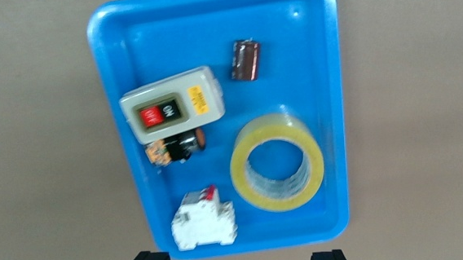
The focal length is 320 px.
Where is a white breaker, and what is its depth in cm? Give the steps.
Position in the image: (205, 222)
Edges: (172, 221), (234, 213)
Apparent size = sqrt((234 - 172)^2 + (221 - 213)^2) = 63 px
True size: about 8.0 cm
Depth = focal length * true size / apparent size = 320 * 8.0 / 63 = 40.6 cm
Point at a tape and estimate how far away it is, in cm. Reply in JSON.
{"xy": [276, 161], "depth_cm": 41.8}
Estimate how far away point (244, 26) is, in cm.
35.4
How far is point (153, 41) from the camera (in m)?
0.358
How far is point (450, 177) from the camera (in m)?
0.434
